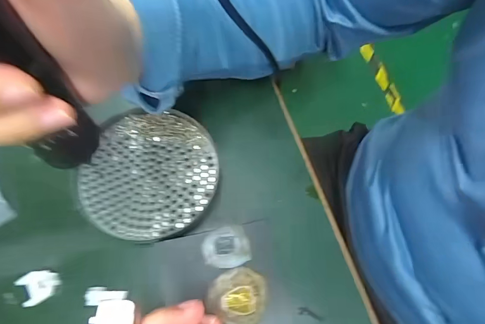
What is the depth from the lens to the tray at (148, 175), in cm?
27.3
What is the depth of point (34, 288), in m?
0.245
